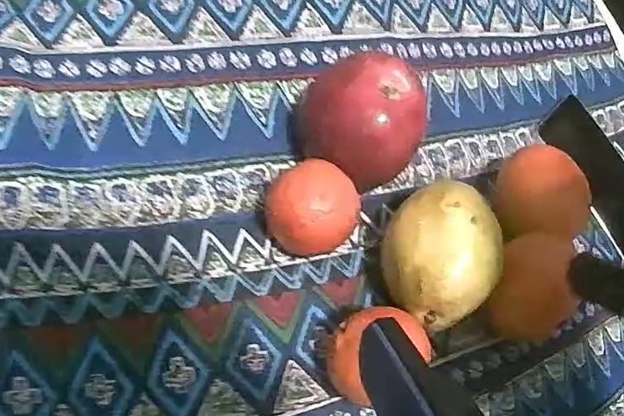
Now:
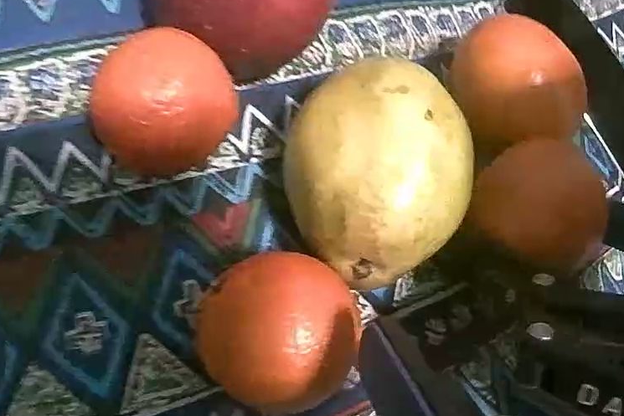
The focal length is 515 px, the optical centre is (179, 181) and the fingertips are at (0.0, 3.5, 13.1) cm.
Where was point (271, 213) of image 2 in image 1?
[371, 284]
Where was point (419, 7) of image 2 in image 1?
[474, 135]
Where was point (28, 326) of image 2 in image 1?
[216, 352]
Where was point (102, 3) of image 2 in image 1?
[261, 130]
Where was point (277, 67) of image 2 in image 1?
[379, 184]
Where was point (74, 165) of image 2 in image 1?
[247, 245]
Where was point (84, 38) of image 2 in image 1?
[250, 155]
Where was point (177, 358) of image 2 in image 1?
[310, 377]
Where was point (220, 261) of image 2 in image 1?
[339, 314]
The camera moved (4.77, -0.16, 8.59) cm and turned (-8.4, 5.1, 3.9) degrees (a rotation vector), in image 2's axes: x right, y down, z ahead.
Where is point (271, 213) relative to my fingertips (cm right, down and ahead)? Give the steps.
Same point in image 1: (371, 284)
Lens distortion: too large to triangulate
Estimated depth ≈ 18.3 cm
Right of the camera = (x - centre x) * depth / focal length = (271 - 179) * 18.3 / 515 = 3.3 cm
Down from the camera = (y - centre y) * depth / focal length = (213 - 181) * 18.3 / 515 = 1.1 cm
From the fingertips = (right, down, depth) - fingertips = (3.3, 1.1, 18.3) - (0.0, 3.5, 13.1) = (3.3, -2.4, 5.2) cm
Is that point where the fingertips would close? no
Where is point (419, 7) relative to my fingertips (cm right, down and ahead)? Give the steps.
Same point in image 1: (474, 135)
Lens distortion: too large to triangulate
Estimated depth ≈ 23.1 cm
Right of the camera ≈ 12.2 cm
Down from the camera ≈ -8.9 cm
From the fingertips = (right, down, depth) - fingertips = (12.2, -8.9, 23.1) - (0.0, 3.5, 13.1) = (12.2, -12.4, 10.0) cm
Is that point where the fingertips would close? no
